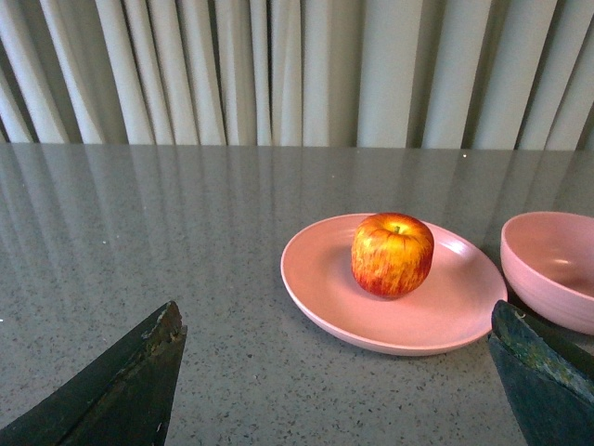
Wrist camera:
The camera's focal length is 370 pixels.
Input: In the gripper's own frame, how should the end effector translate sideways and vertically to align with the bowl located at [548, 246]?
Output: 23.8 centimeters right / 12.6 centimeters down
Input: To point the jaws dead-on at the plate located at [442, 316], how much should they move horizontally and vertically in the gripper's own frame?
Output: 11.2 centimeters right / 14.6 centimeters down
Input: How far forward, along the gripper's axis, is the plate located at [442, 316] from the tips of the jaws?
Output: roughly 15.1 centimeters
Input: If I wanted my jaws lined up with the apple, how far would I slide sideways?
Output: 6.7 centimeters right
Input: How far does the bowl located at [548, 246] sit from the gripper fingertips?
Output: roughly 35.2 centimeters
